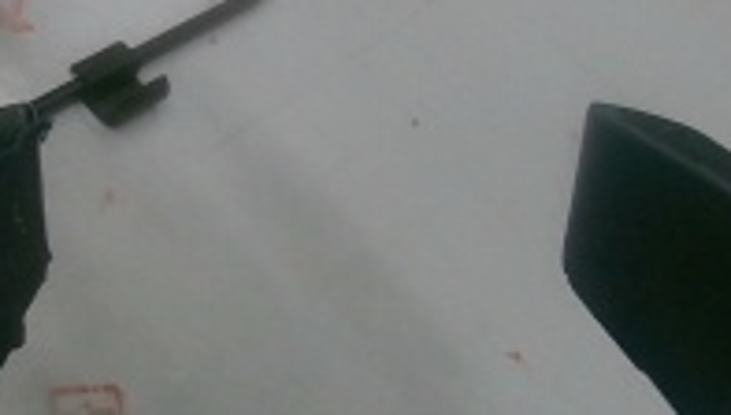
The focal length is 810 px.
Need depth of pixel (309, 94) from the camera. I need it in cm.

Estimated at 21.8 centimetres.

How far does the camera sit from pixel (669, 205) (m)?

About 0.086 metres.

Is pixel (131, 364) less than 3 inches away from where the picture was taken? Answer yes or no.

No

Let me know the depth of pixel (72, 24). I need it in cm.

About 19.3 centimetres from the camera.

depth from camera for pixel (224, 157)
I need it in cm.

Close to 19.5 centimetres.

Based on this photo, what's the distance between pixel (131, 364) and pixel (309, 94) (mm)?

Estimated: 92 millimetres.

